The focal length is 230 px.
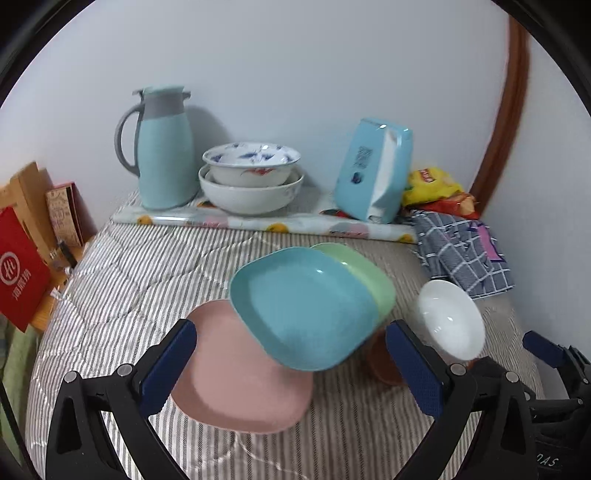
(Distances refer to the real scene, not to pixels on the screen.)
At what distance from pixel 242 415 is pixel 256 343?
0.271 feet

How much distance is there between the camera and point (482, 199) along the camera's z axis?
525 mm

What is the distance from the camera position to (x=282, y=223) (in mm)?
377

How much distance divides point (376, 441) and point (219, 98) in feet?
2.046

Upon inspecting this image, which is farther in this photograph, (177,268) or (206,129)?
(206,129)

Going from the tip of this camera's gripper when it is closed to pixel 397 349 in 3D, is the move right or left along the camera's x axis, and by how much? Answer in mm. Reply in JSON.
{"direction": "right", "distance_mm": 52}

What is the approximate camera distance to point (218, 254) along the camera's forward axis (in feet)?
1.097

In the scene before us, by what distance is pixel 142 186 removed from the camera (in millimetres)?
360

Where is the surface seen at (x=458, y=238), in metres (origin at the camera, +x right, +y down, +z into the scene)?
(0.340, -0.037, 0.374)

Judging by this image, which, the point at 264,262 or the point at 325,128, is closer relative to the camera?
the point at 264,262

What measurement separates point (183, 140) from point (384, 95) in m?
0.440

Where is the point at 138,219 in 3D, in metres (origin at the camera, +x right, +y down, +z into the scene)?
(-0.285, -0.069, 0.347)

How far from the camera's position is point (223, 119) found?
0.415 meters

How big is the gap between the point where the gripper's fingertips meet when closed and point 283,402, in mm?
125

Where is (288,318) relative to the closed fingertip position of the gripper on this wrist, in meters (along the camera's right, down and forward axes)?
(-0.003, 0.032, 0.108)

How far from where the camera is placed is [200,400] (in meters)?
0.180

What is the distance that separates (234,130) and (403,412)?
579 millimetres

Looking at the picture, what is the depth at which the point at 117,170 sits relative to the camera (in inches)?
17.61

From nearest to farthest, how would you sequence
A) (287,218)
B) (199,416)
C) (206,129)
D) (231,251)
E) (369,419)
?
(199,416), (369,419), (231,251), (287,218), (206,129)

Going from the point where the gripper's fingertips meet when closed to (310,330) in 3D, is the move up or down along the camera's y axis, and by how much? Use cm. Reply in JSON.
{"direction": "down", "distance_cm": 4.3}

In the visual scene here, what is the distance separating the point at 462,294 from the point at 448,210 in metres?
0.263

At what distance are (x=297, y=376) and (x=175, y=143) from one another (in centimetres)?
41.1

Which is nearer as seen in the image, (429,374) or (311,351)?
(429,374)

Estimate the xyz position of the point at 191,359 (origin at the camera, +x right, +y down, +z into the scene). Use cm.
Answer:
(-10.9, 11.2, 21.3)

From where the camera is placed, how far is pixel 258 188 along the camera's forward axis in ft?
1.076

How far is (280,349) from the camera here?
0.201 m

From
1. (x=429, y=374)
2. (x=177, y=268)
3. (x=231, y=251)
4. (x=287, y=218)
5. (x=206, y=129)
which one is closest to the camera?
(x=429, y=374)
